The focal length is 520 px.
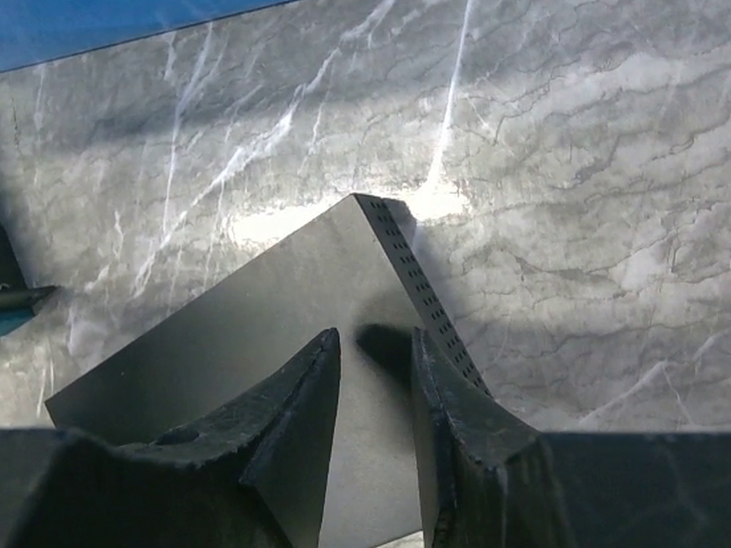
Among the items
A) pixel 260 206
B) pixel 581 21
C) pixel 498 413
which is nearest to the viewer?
pixel 498 413

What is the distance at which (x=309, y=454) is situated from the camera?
102 mm

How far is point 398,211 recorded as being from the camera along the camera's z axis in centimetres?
17.7

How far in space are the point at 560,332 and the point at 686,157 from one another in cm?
6.2

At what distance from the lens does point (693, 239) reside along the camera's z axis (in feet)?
0.47

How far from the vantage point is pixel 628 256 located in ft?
0.50

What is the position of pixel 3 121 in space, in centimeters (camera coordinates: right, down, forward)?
(-16.6, -7.0, 24.6)

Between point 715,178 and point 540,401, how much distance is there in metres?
0.08

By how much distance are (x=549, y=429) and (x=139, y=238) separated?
0.577ft

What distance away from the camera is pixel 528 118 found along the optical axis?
159 mm

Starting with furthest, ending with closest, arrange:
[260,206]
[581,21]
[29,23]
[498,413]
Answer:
[29,23] → [260,206] → [581,21] → [498,413]

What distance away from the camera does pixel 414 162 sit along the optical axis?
0.571 ft

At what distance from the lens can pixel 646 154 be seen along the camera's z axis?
147 mm

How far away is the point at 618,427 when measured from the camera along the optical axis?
15.6 cm

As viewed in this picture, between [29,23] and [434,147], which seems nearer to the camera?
[434,147]

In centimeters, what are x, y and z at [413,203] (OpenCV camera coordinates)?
(1.6, -2.4, 17.5)

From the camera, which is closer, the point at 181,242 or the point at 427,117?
the point at 427,117

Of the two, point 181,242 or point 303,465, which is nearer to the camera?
point 303,465

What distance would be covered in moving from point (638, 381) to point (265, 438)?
0.12m

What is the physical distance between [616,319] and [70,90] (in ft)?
0.77

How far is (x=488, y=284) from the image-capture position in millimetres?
168

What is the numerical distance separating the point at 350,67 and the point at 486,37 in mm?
47

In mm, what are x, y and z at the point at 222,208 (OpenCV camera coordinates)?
(-55, -25, 205)
